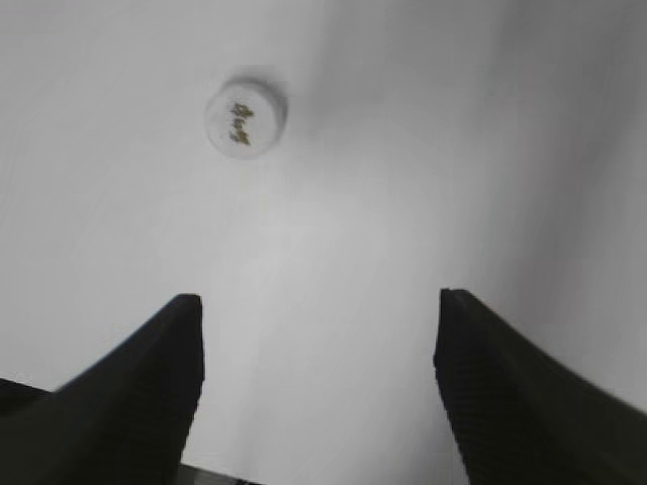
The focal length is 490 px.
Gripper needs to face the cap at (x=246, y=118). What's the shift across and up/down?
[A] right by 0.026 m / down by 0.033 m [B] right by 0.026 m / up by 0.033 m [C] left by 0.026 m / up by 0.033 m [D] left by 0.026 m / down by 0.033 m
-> C
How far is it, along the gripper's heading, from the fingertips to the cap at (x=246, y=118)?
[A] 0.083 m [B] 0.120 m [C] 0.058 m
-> A
